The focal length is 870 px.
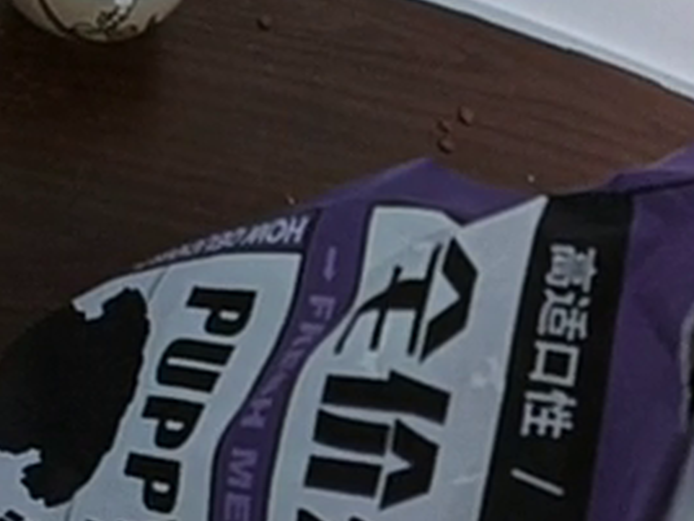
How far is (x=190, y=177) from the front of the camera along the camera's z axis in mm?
428

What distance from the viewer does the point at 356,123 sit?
1.596ft

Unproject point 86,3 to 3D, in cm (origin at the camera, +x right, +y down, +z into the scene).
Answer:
(-12.3, -12.0, 38.8)

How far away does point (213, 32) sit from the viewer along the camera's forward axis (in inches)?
18.97

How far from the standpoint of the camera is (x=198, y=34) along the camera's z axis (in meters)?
0.478

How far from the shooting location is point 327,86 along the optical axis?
0.493m

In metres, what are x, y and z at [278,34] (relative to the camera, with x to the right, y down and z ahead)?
(-0.041, -0.131, 0.500)

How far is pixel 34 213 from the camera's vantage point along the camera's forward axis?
38.8 centimetres

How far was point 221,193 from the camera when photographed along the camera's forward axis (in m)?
0.431

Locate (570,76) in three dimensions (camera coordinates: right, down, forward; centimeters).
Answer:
(15.3, -13.0, 58.5)

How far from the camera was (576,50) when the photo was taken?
602 mm

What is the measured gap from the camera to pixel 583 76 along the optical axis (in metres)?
0.590
